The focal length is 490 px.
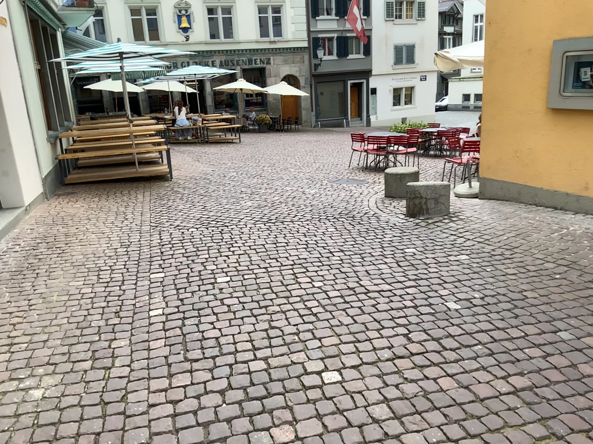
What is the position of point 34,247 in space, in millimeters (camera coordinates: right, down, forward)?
(-2570, 253, 4934)

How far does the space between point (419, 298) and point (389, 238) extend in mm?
1532

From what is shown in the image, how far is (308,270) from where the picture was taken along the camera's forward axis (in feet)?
13.2

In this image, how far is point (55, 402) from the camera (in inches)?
93.0

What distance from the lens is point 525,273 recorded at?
12.6ft

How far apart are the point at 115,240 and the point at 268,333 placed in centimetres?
262

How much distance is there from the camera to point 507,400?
2262mm

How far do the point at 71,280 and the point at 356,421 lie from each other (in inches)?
109

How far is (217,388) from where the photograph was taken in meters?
2.45

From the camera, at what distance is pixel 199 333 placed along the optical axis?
9.96 feet

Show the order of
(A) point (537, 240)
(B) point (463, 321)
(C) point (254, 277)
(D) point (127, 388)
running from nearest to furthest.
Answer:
(D) point (127, 388) < (B) point (463, 321) < (C) point (254, 277) < (A) point (537, 240)

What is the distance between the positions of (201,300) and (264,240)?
1470mm

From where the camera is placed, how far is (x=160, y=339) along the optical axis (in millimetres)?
2969

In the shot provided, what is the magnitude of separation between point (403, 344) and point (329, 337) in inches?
16.8

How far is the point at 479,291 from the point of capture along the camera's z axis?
11.5 ft

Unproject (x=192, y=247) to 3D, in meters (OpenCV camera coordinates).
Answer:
(-0.95, 0.24, 4.72)

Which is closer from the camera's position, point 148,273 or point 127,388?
point 127,388

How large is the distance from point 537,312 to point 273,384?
71.1 inches

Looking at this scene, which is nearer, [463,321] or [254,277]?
[463,321]

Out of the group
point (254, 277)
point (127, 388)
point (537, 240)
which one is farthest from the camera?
point (537, 240)

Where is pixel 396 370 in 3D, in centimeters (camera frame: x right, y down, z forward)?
(54, 76, 254)

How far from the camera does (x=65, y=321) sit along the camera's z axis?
10.6ft
